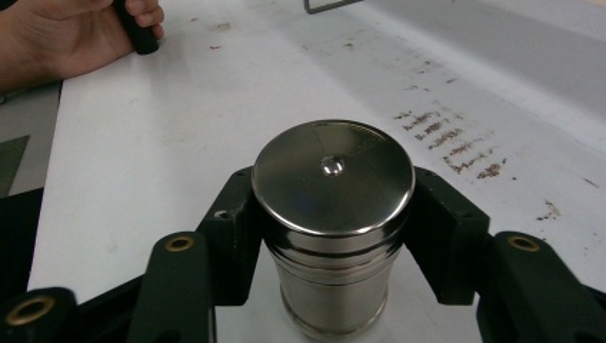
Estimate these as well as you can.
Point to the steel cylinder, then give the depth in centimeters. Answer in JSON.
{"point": [333, 213], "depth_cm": 7.2}
